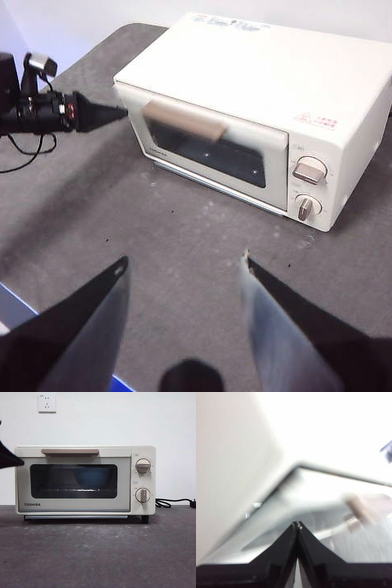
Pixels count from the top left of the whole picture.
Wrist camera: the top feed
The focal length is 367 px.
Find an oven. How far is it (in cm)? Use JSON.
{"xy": [269, 81], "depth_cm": 48.9}
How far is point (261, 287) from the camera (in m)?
0.10
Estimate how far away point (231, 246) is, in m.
0.58
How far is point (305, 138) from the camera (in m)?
0.42
